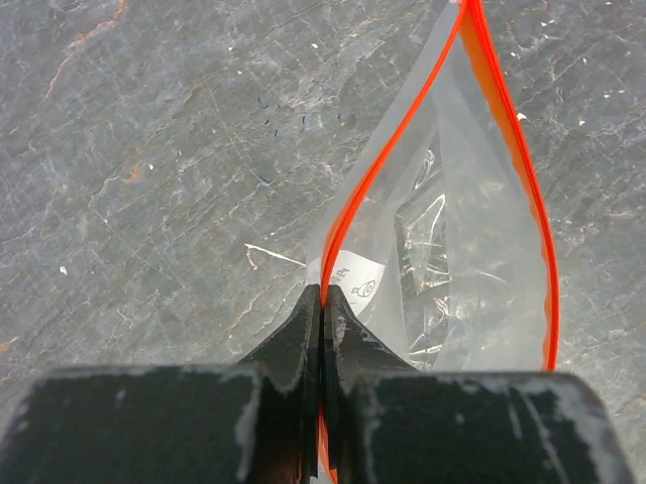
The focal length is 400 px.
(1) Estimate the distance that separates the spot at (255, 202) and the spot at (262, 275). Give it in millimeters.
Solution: 67 millimeters
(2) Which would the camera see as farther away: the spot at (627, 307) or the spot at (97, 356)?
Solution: The spot at (97, 356)
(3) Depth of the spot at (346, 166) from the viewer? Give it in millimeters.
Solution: 341 millimeters
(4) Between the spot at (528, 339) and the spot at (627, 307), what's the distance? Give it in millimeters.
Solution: 76 millimeters
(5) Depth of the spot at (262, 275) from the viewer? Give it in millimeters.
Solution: 356 millimeters
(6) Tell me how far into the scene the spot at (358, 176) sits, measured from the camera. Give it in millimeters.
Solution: 339 millimeters
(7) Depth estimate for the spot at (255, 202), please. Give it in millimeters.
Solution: 357 millimeters
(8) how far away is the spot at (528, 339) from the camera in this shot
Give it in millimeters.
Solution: 319 millimeters
